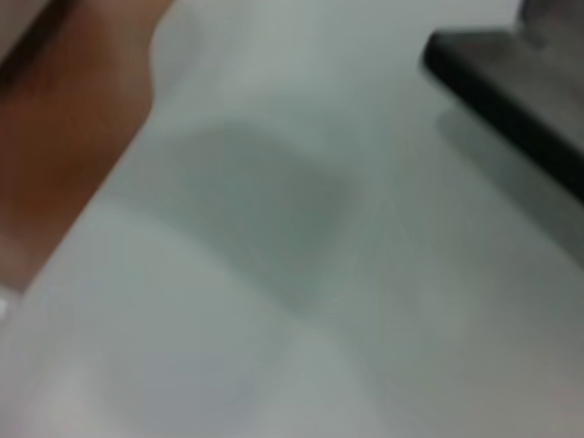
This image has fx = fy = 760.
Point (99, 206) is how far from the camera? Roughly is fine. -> 346 millimeters
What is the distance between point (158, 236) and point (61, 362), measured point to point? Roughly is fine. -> 68 millimeters
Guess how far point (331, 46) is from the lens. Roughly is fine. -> 402 millimeters
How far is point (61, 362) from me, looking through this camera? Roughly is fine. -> 312 millimeters
